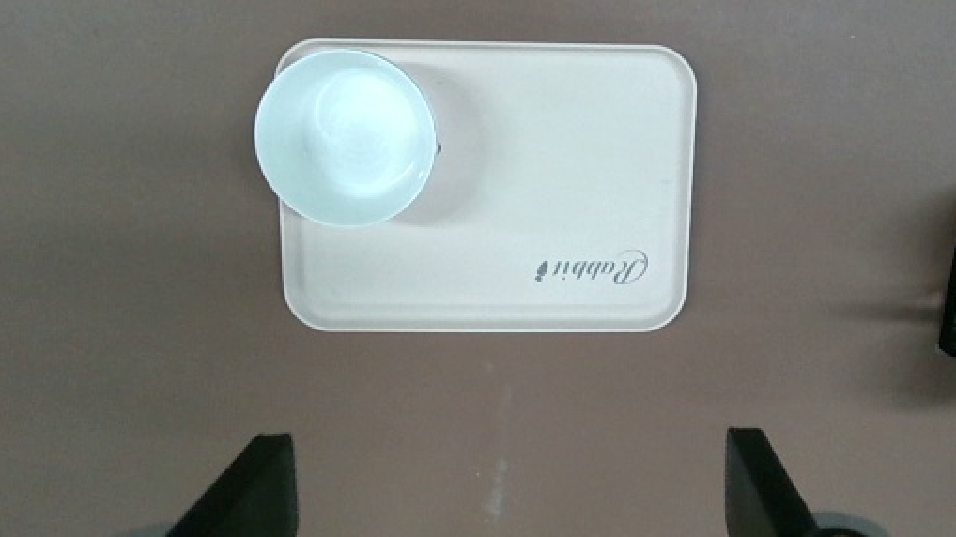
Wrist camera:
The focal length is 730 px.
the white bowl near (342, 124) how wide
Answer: 11.9 cm
